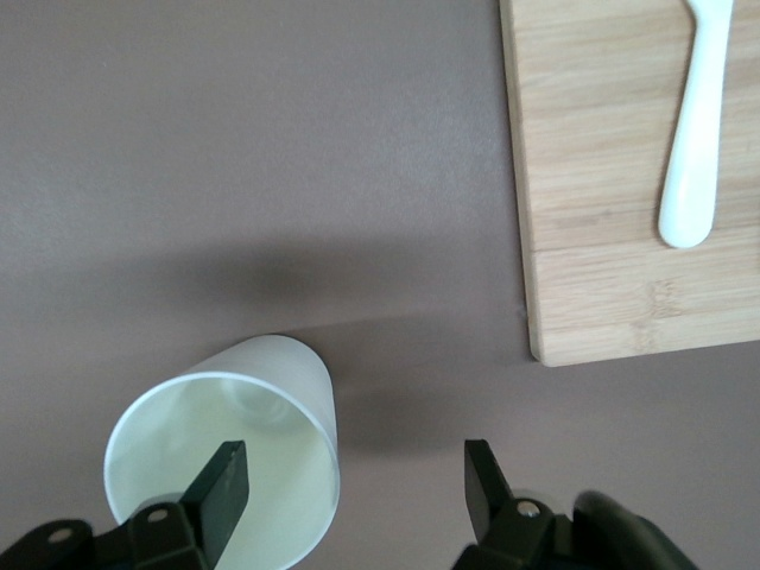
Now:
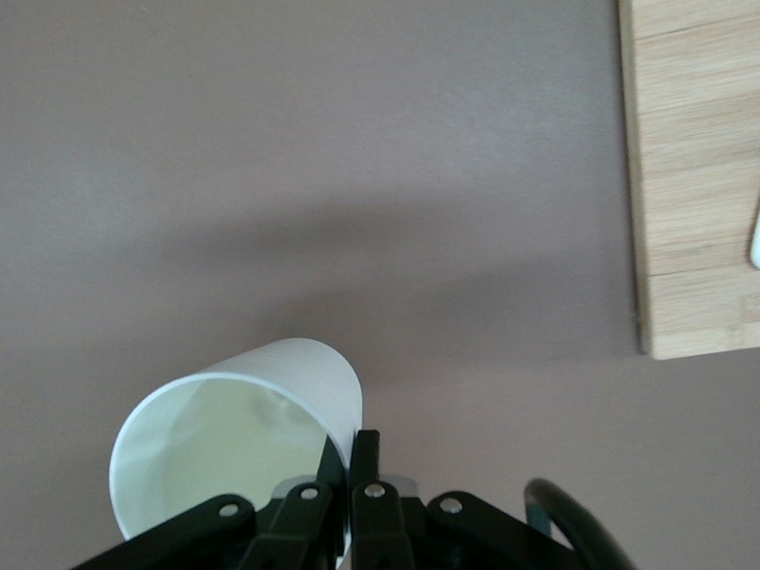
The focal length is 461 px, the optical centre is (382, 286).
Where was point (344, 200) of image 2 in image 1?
[131, 135]
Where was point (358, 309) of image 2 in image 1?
[152, 289]
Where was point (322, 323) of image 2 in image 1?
[102, 308]
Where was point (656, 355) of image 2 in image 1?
[546, 360]
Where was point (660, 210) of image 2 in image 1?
[546, 162]
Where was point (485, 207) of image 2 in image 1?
[322, 153]
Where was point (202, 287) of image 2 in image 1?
out of view
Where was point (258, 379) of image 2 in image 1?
moved
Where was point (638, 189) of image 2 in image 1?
[518, 135]
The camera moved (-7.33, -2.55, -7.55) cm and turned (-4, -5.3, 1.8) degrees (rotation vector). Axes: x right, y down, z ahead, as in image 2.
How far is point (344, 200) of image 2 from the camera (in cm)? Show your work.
In image 1: (131, 135)
Lens distortion: small
Corrected for the turn = (131, 135) rotated by (4, 5.3, -1.8) degrees = (174, 113)
Disparity in x = 174 − 344 = -170 px
Pixels from centre = 174 − 382 = -208 px
Depth = (focal length × move right − pixels from centre × move ahead) ÷ disparity = (461 × (-7.33) − (-208) × (-7.55)) ÷ (-170) = (-3379.13 − 1570.4) ÷ (-170) = -4949.53 ÷ (-170) = 29.1 cm
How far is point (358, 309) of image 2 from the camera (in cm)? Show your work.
In image 1: (152, 289)
Lens distortion: small
Corrected for the turn = (152, 289) rotated by (4, 5.3, -1.8) degrees = (202, 264)
Disparity in x = 202 − 358 = -156 px
Pixels from centre = 202 − 382 = -180 px
Depth = (focal length × move right − pixels from centre × move ahead) ÷ disparity = (461 × (-7.33) − (-180) × (-7.55)) ÷ (-156) = (-3379.13 − 1359) ÷ (-156) = -4738.13 ÷ (-156) = 30.4 cm
